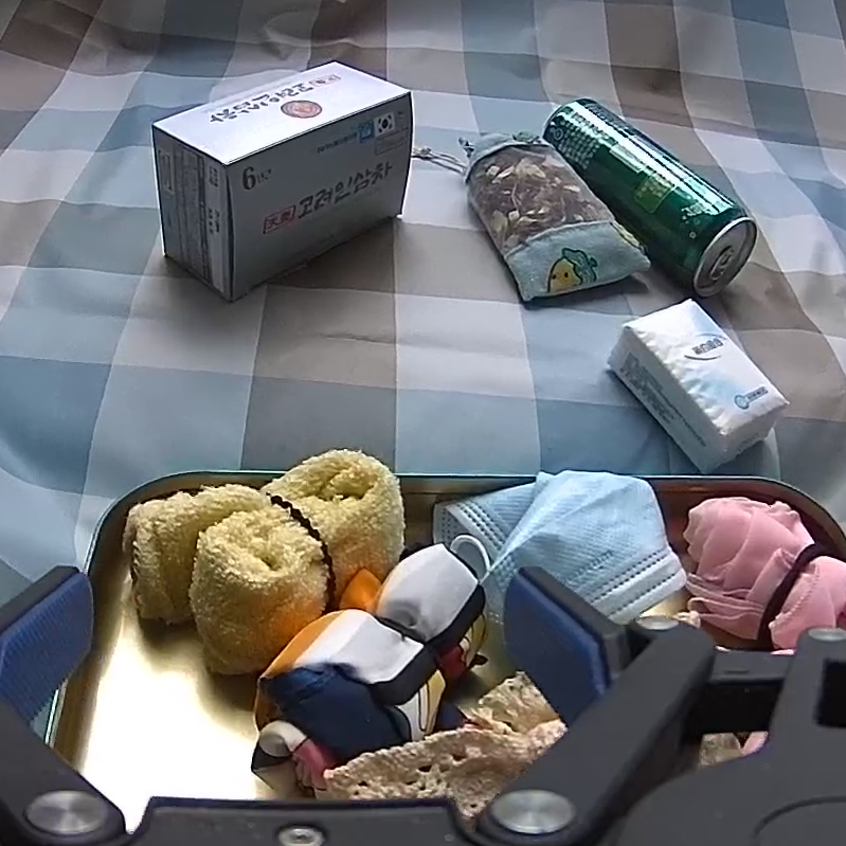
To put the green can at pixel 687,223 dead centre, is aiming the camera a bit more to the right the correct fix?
Yes
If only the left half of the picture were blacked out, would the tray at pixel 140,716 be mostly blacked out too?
Yes
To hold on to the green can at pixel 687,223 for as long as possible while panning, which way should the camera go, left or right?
Right
